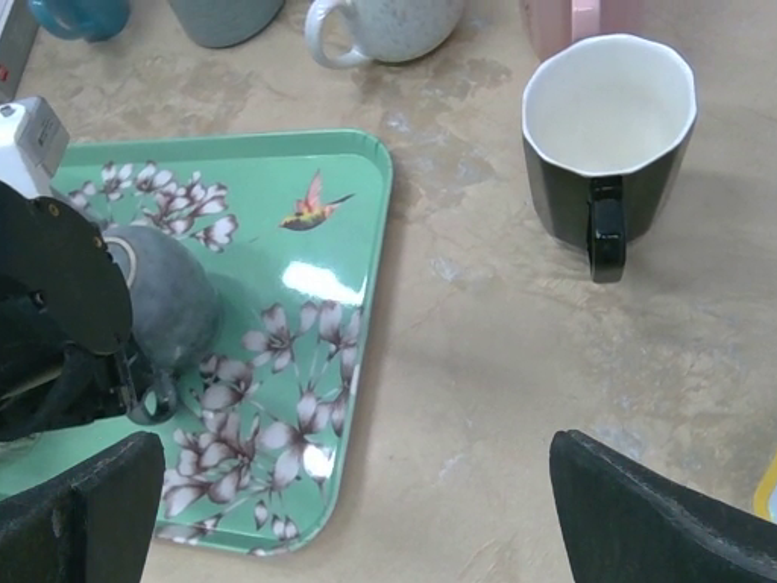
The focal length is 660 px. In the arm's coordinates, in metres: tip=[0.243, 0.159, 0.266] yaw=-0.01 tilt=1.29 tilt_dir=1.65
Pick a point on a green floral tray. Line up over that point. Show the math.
Green floral tray: at (272, 201)
Going straight down, the gripper lands at: (495, 559)
Error right in the image ~ -0.145 m
Error up in the image ~ 0.267 m
Image right, in the arm's axes = (cos(yaw), sin(yaw)) = (cos(-0.01), sin(-0.01)) = (1.000, -0.010)
Image up, in the arm's axes = (-sin(yaw), cos(yaw)) = (0.010, 1.000)
Move = error right * image right + error up * image up = -0.145 * (1.000, -0.010) + 0.267 * (0.010, 1.000) = (-0.142, 0.268) m
New position = tip + move = (0.243, 0.159) + (-0.142, 0.268) = (0.101, 0.427) m
Distance to move = sqrt((-0.142)**2 + 0.268**2) = 0.303 m
Lined up before the move (within 0.02 m)? 0.303 >= 0.02, so no
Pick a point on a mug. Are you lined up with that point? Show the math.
Mug: at (607, 102)
Going straight down, the gripper lands at: (495, 559)
Error right in the image ~ 0.088 m
Error up in the image ~ 0.214 m
Image right, in the arm's axes = (cos(yaw), sin(yaw)) = (cos(-0.01), sin(-0.01)) = (1.000, -0.010)
Image up, in the arm's axes = (-sin(yaw), cos(yaw)) = (0.010, 1.000)
Move = error right * image right + error up * image up = 0.088 * (1.000, -0.010) + 0.214 * (0.010, 1.000) = (0.090, 0.213) m
New position = tip + move = (0.243, 0.159) + (0.090, 0.213) = (0.333, 0.372) m
Distance to move = sqrt(0.090**2 + 0.213**2) = 0.231 m
Lined up (within 0.02 m)? 0.231 >= 0.02, so no
